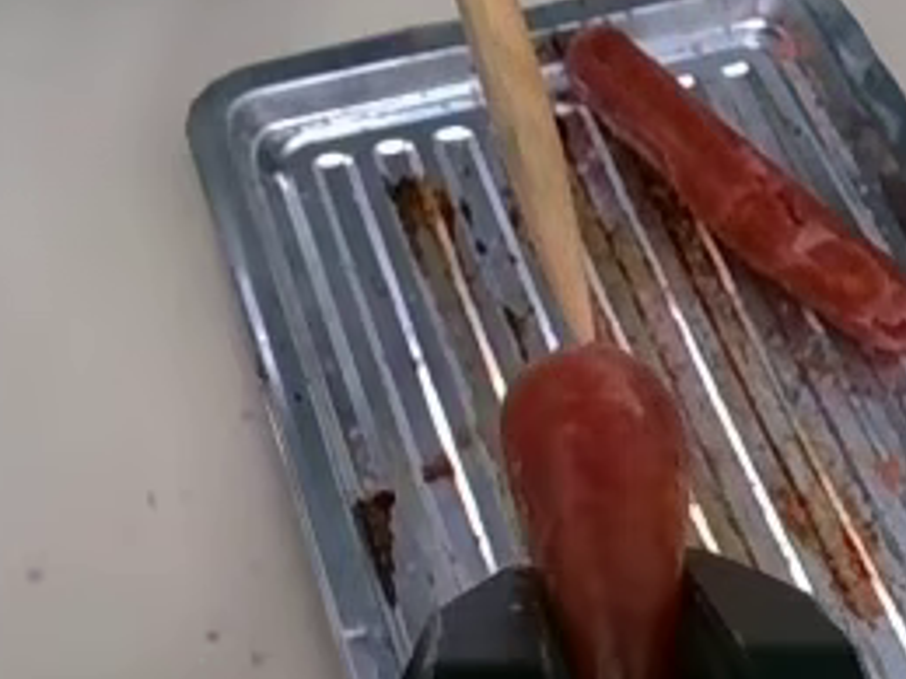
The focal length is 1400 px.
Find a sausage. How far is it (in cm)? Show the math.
Location: (760, 211)
Edges: (713, 234), (772, 164)
Size in the image = sqrt((772 - 713)**2 + (234 - 164)**2) = 92 px
True size ~ 1.6 cm
Depth = focal length * true size / size in the image = 1400 * 1.6 / 92 = 24.3 cm
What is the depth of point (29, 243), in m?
0.25
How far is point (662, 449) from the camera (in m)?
0.09
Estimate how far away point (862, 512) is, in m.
0.23
